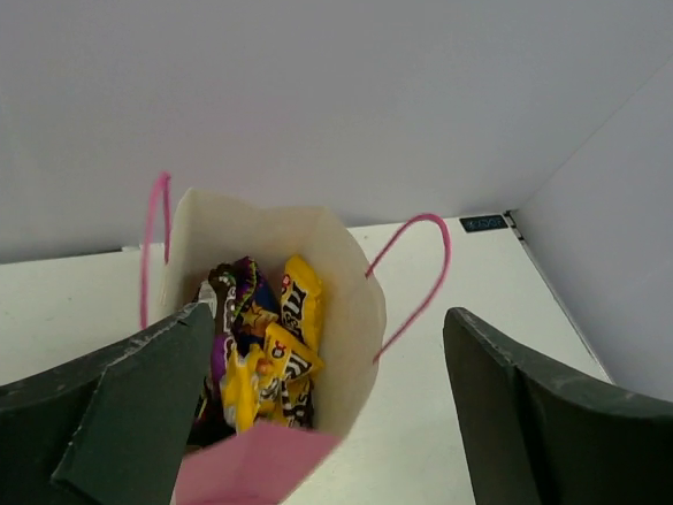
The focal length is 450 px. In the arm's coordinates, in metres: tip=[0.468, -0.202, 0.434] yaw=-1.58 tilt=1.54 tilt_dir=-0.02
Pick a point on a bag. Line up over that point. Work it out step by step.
Bag: pixel (252, 468)
Spot straight below the gripper: (240, 451)
Gap right in the image: about 0.017 m
Gap up in the image: about 0.003 m
Image right, in the arm's axes = (cos(yaw), sin(yaw)) = (cos(-1.58), sin(-1.58)) = (-0.009, -1.000)
Image up, in the arm's axes = (-sin(yaw), cos(yaw)) = (1.000, -0.009)
Move = gap right * image right + gap up * image up = 0.017 * (-0.009, -1.000) + 0.003 * (1.000, -0.009) = (0.003, -0.017) m
Goal = tip + move = (0.468, -0.202) + (0.003, -0.017) = (0.471, -0.219) m
Length of the move = sqrt(0.003^2 + (-0.017)^2) = 0.017 m
Lined up to begin with (within 0.02 m)? 0.017 < 0.02, so yes
